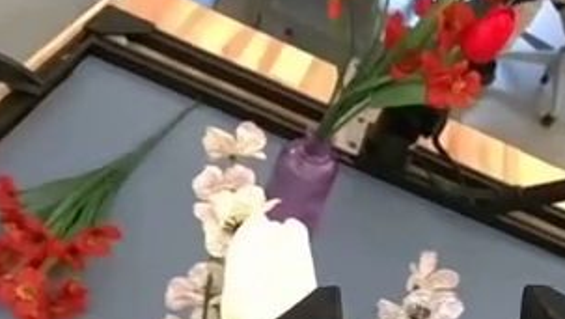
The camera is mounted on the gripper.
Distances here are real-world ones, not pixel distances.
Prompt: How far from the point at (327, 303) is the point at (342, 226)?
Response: Approx. 22.8 in

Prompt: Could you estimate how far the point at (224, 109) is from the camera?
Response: Approx. 29.4 in

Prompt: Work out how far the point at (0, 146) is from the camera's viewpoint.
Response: Approx. 24.4 in

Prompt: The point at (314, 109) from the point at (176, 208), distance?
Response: Approx. 9.4 in

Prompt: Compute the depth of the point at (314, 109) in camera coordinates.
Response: Approx. 30.6 in

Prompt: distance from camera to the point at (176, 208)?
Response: Approx. 24.6 in

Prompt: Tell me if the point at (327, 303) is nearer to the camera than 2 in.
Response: No

